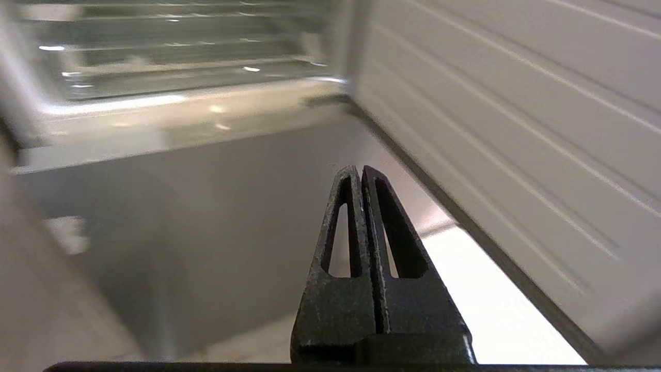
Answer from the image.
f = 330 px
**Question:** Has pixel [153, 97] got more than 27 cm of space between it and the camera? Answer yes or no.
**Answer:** Yes

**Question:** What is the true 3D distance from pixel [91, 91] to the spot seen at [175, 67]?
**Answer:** 13.1 cm

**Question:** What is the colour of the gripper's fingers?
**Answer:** Black

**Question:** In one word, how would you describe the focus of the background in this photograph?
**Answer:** Blurry

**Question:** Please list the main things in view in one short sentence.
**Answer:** The view contains a pair of gripper fingers, a pale ridged panel, a plain grey surface, a bright white area and a framed section with horizontal slats or bars.

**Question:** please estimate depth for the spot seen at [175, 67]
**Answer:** 56.3 cm

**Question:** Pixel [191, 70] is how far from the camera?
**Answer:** 57.9 cm

